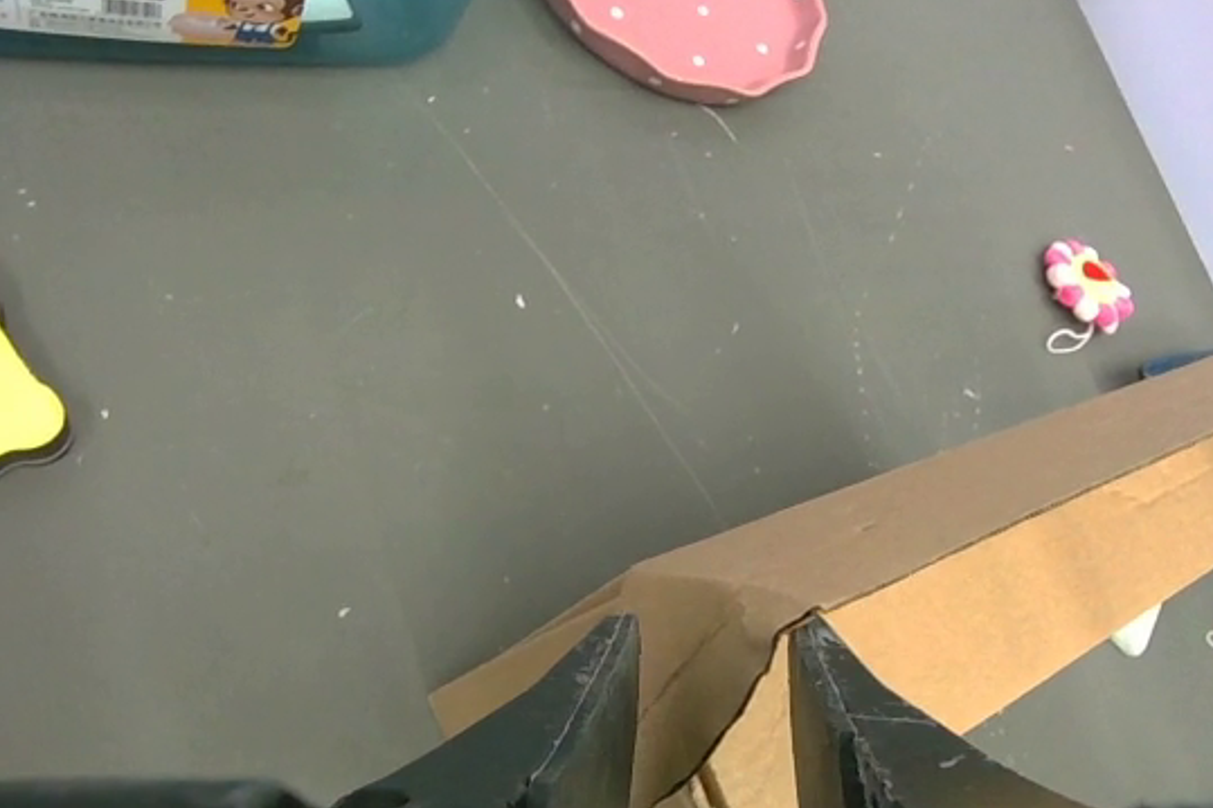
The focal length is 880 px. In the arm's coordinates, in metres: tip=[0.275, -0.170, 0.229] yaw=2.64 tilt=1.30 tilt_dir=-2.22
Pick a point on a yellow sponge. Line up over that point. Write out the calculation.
Yellow sponge: pixel (21, 417)
Where the gripper would land: (449, 768)
Error right in the image ≈ -0.151 m
Error up in the image ≈ 0.097 m
Image right, in the arm's axes = (cos(yaw), sin(yaw)) = (cos(2.64), sin(2.64)) = (-0.877, 0.481)
Image up, in the arm's axes = (-sin(yaw), cos(yaw)) = (-0.481, -0.877)
Move = error right * image right + error up * image up = -0.151 * (-0.877, 0.481) + 0.097 * (-0.481, -0.877) = (0.086, -0.158) m
Goal = tip + move = (0.275, -0.170) + (0.086, -0.158) = (0.361, -0.328) m
Length of the move = sqrt(0.086^2 + (-0.158)^2) = 0.180 m
Already lined up (within 0.02 m)? 0.180 >= 0.02, so no
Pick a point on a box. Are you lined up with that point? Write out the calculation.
Box: pixel (246, 23)
Where the gripper would land: (449, 768)
Error right in the image ≈ -0.119 m
Error up in the image ≈ 0.264 m
Image right, in the arm's axes = (cos(yaw), sin(yaw)) = (cos(2.64), sin(2.64)) = (-0.877, 0.481)
Image up, in the arm's axes = (-sin(yaw), cos(yaw)) = (-0.481, -0.877)
Move = error right * image right + error up * image up = -0.119 * (-0.877, 0.481) + 0.264 * (-0.481, -0.877) = (-0.023, -0.289) m
Goal = tip + move = (0.275, -0.170) + (-0.023, -0.289) = (0.252, -0.459) m
Length of the move = sqrt((-0.023)^2 + (-0.289)^2) = 0.290 m
Lined up (within 0.02 m)? 0.290 >= 0.02, so no
